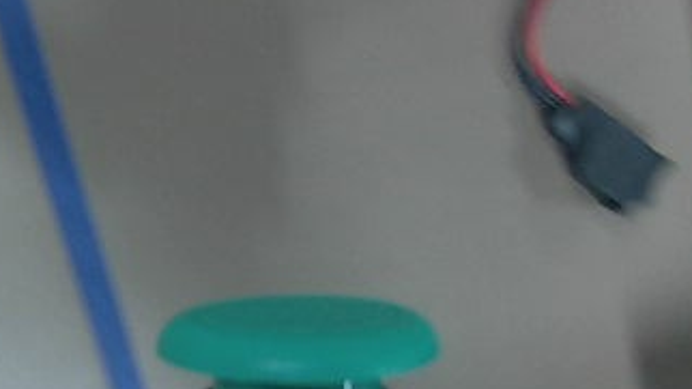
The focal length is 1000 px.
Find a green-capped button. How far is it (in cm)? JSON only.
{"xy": [286, 357], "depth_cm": 13.4}
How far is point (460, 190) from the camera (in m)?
0.303
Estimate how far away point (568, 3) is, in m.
0.293
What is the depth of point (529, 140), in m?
0.302
